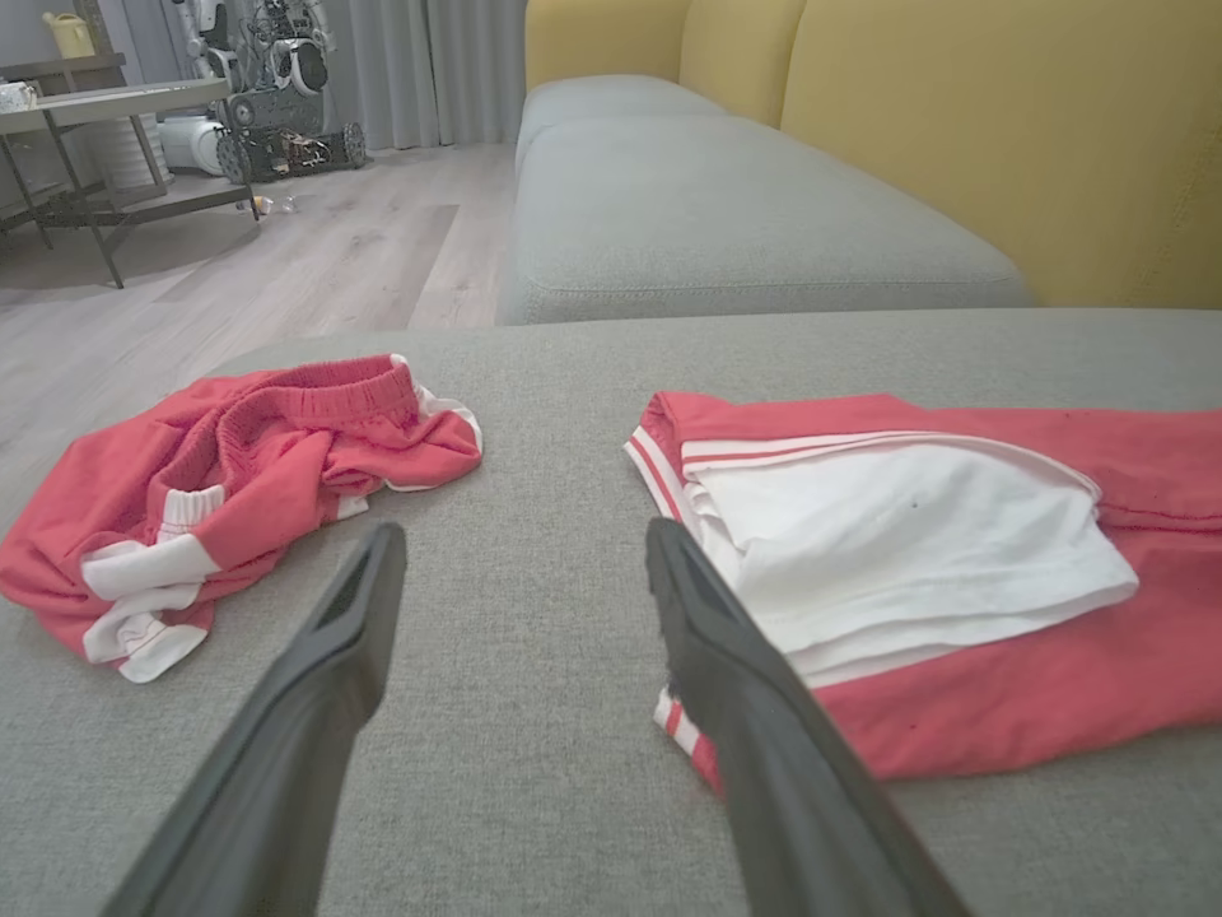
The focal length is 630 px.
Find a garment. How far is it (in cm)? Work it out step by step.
Pixel: (173, 504)
Edge pixels: (35, 612), (407, 367)
Size in pixels = √((407 − 35)² + (612 − 367)²) = 445 px
Actual size ≈ 18.3 cm
Distance from the camera = focal length × actual size ÷ size in pixels = 630 × 18.3 ÷ 445 = 25.9 cm
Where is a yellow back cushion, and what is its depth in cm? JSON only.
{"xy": [733, 36], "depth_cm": 173.4}
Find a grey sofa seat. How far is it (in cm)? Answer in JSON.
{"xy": [530, 806], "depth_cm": 18.8}
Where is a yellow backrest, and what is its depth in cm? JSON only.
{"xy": [1108, 129], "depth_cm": 57.5}
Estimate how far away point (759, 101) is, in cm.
153.2
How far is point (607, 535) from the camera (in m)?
0.267
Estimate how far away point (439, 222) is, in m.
2.110
